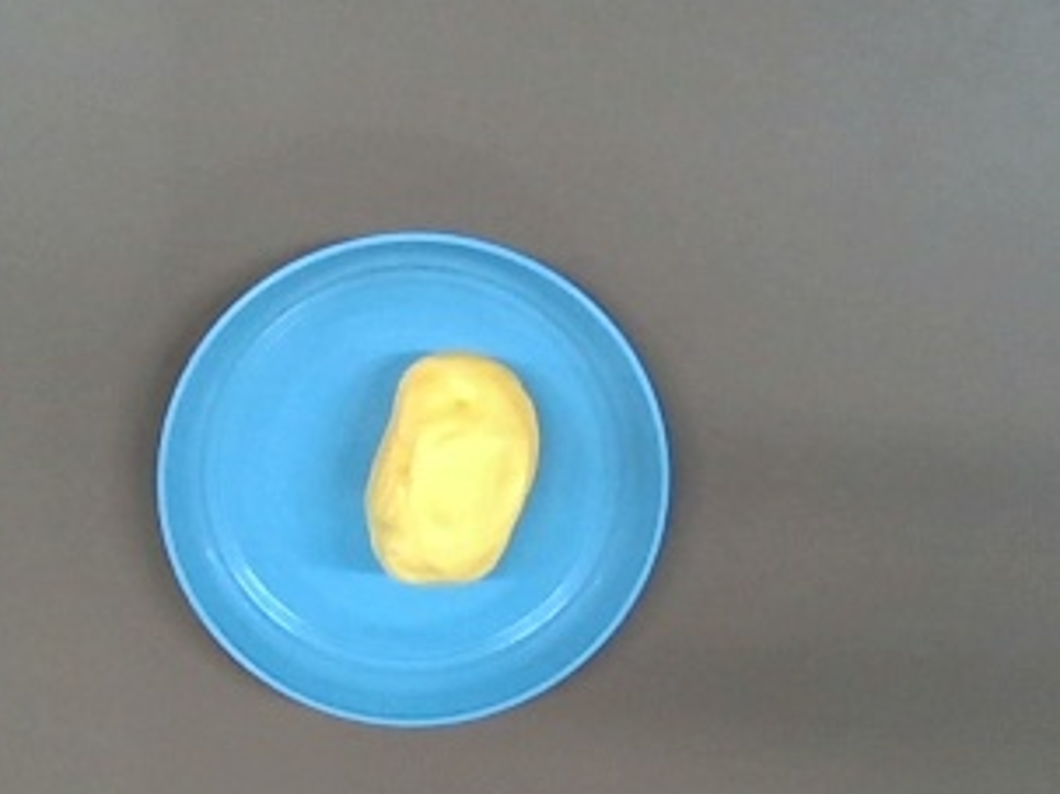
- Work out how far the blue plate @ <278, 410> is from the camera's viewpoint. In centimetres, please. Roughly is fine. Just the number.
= 53
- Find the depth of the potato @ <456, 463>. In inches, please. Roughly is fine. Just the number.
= 19
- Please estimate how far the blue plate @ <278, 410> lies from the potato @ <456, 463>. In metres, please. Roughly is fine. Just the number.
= 0.08
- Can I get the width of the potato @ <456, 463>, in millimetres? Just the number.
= 57
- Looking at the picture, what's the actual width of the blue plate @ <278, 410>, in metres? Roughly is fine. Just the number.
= 0.20
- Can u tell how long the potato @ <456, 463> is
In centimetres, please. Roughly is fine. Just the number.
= 9
